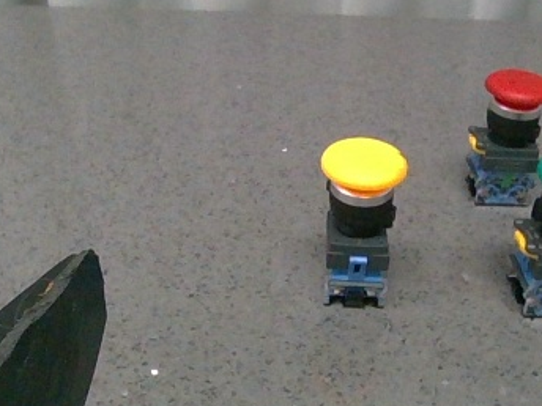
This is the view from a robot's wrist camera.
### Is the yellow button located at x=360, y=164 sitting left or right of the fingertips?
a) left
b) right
b

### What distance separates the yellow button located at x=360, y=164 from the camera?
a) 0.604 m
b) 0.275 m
b

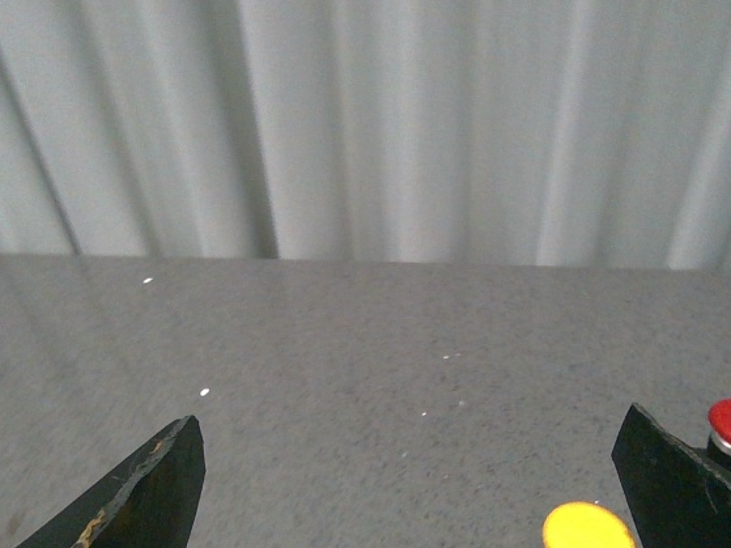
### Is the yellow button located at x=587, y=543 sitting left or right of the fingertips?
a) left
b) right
b

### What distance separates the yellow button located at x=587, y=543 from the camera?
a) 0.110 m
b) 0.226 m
b

